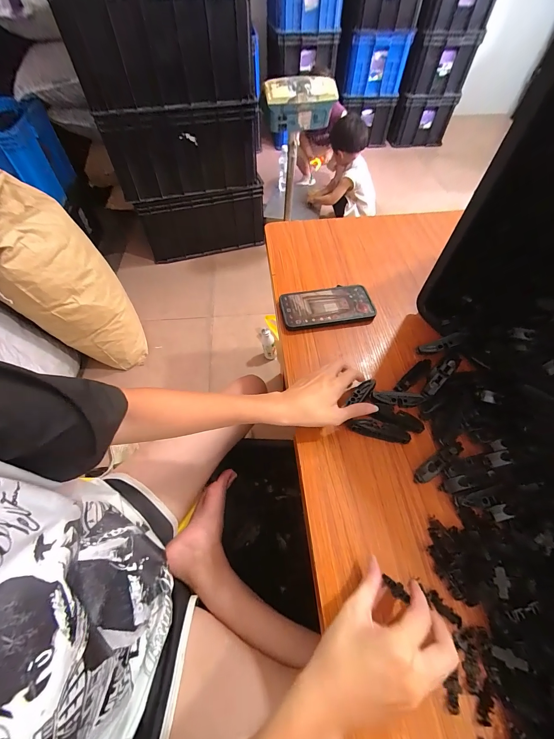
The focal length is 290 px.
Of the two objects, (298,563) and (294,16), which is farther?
(294,16)

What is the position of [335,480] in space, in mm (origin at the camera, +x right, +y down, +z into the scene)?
(74, 140, 372)

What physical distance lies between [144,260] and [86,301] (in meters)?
0.84

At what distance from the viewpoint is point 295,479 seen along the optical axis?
0.76 m

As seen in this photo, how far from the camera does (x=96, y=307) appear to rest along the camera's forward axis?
3.330 ft

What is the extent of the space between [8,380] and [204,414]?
0.18 metres

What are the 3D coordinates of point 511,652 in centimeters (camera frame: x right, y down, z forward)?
(21.2, 25.6, 26.7)

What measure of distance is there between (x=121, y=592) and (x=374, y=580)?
12.90 inches

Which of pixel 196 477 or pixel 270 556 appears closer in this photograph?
pixel 196 477

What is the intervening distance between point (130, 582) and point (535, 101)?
2.374 ft

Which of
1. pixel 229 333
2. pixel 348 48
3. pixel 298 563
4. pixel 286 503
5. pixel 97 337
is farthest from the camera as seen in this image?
pixel 348 48

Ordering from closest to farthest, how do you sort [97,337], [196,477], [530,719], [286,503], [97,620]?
[530,719] → [97,620] → [196,477] → [286,503] → [97,337]

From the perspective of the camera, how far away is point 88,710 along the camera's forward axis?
0.820ft

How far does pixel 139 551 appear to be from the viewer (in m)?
0.44

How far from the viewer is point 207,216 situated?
154.8 centimetres

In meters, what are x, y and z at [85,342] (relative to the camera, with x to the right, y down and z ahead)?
(-0.688, -0.098, 1.058)

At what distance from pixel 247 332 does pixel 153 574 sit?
1.02m

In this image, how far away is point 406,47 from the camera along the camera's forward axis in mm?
1856

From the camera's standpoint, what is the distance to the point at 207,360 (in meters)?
1.24

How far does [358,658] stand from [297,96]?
1.39 m

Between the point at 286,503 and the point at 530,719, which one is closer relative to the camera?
the point at 530,719

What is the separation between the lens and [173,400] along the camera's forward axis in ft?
1.15

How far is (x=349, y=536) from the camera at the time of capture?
1.100 feet
